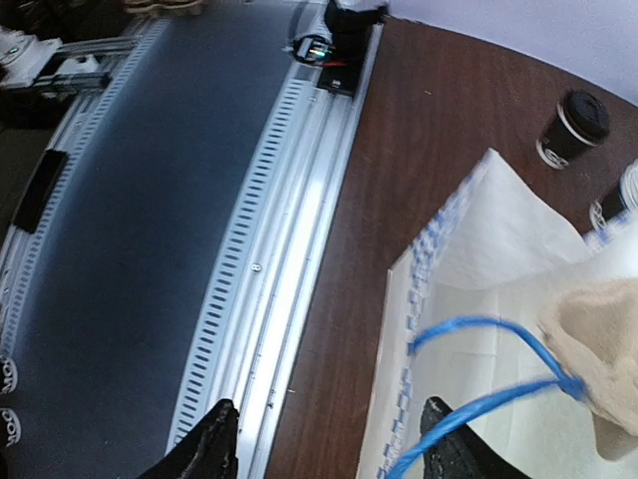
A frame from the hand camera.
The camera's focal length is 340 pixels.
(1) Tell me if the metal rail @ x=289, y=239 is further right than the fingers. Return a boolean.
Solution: False
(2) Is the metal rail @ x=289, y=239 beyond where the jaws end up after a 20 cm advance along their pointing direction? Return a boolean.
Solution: True
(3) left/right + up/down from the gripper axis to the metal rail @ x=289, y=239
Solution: 4.6 cm to the left / 8.7 cm down
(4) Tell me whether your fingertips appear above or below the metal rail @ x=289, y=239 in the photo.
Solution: Below
